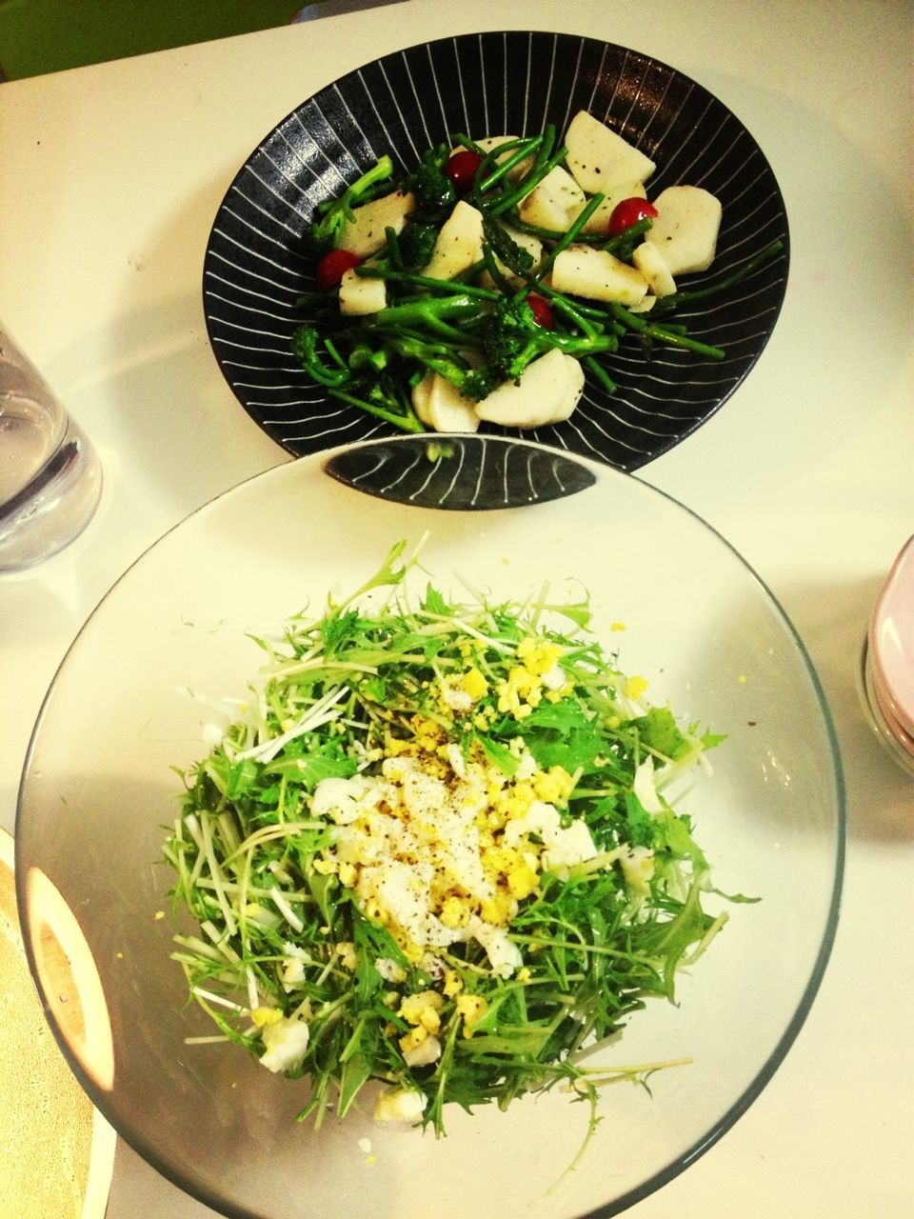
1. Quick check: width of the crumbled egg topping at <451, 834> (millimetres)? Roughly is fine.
67 millimetres
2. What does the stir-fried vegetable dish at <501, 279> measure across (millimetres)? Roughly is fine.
120 millimetres
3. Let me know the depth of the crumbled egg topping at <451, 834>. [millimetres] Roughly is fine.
429 millimetres
